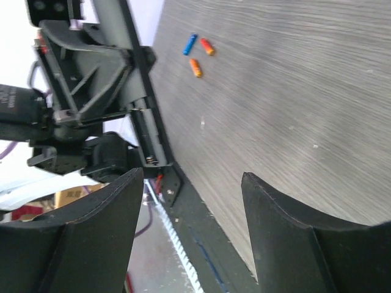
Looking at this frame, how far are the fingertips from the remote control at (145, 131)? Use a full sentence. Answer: Measured at the fingertips, my distance to the remote control at (145, 131) is 6 cm.
